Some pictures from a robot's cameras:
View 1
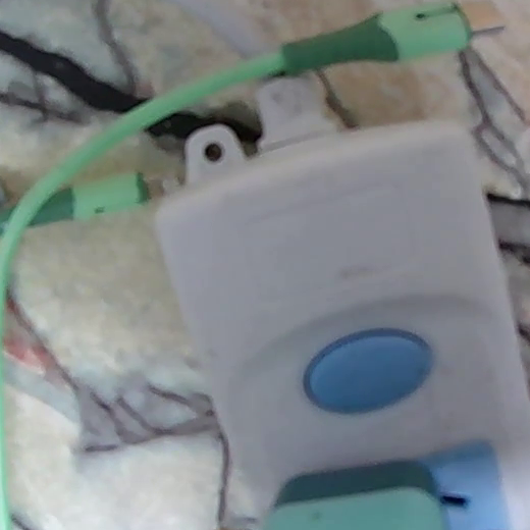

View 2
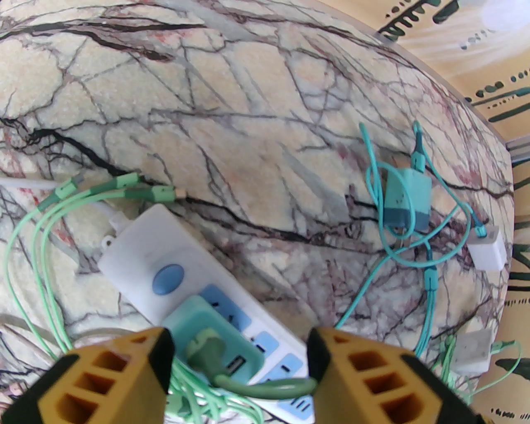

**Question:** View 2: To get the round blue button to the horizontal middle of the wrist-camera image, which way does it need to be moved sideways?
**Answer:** right

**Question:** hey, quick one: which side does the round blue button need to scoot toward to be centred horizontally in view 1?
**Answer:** left

